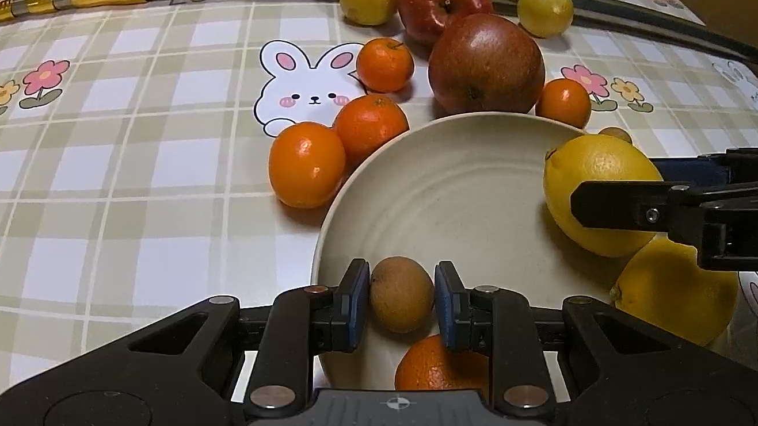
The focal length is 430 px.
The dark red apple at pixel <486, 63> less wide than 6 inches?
Yes.
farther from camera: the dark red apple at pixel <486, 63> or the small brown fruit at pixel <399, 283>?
The dark red apple.
